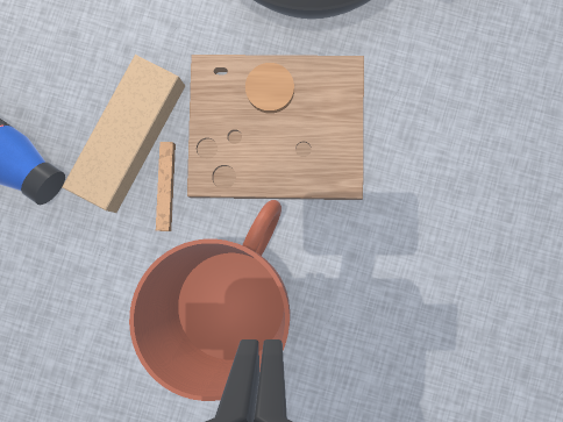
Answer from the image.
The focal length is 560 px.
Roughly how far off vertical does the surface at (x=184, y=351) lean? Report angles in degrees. 4
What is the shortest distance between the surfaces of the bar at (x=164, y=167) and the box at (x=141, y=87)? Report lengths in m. 0.006
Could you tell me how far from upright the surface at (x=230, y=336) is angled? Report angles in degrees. 90
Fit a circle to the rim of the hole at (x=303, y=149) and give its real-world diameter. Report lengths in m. 0.012
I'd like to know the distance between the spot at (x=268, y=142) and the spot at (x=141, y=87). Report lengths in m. 0.103
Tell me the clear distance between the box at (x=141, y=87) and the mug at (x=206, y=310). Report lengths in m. 0.071
